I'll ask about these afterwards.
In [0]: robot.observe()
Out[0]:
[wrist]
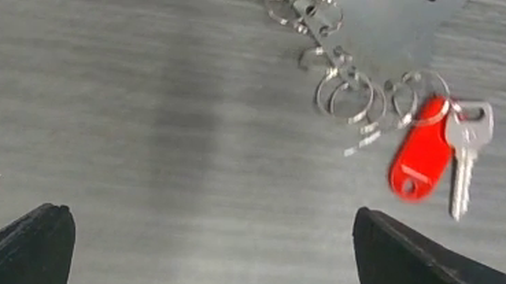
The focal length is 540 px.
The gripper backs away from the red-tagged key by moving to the left.
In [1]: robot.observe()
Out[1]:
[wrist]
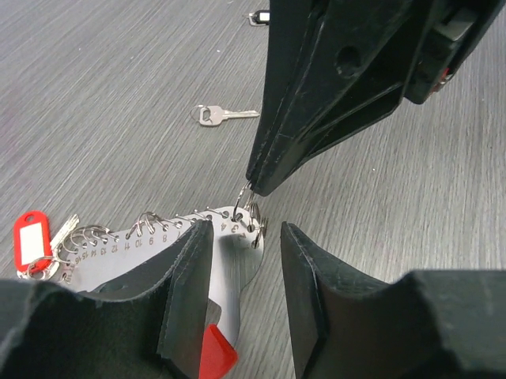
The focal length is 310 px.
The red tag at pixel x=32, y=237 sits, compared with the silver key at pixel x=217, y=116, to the left in the photo.
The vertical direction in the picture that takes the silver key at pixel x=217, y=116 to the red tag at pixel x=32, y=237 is down.
